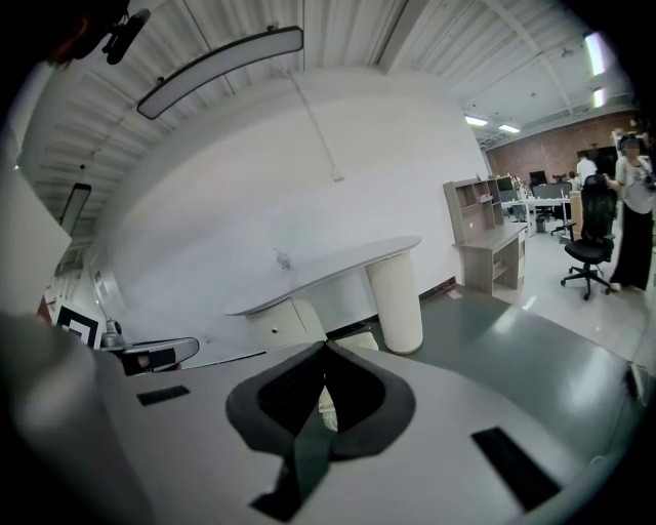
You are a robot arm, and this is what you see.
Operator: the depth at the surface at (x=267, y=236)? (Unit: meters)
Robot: ~1.104m
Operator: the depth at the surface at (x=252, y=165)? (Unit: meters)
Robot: ~1.003m
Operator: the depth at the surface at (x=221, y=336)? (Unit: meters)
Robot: ~1.203m
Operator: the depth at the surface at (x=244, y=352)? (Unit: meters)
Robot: ~1.255m
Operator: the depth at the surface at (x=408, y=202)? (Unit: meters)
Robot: ~1.165m
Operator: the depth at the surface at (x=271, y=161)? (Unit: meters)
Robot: ~1.013m
